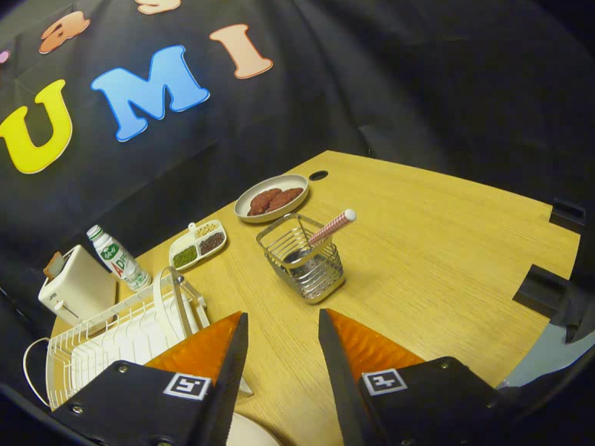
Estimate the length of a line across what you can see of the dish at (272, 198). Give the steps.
Physical size ≈ 20.3 cm
Edge pixels: (237, 215), (308, 180)
Size in pixels = √((308 - 237)² + (215 - 180)²) = 79 px
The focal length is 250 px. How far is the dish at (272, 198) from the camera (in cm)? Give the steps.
Distance from the camera = focal length · physical size / size in pixels = 250 · 20.3 / 79 = 64.2 cm
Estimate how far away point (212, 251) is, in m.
0.510
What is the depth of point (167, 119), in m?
0.708
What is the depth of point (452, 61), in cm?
49.7
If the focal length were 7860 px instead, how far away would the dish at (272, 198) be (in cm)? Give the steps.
Distance from the camera = focal length · physical size / size in pixels = 7860 · 20.3 / 79 = 2019.7 cm
